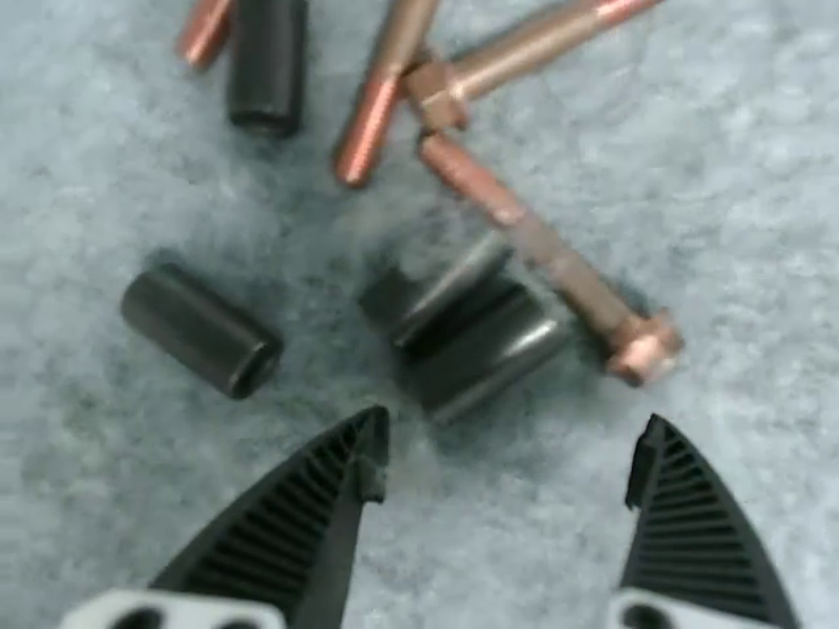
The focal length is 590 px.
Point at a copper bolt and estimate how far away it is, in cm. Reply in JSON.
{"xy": [551, 262], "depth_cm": 13.8}
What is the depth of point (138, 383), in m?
0.147
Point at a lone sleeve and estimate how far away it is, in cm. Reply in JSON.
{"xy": [201, 332], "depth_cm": 13.4}
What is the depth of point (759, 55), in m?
0.141
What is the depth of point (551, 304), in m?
0.139
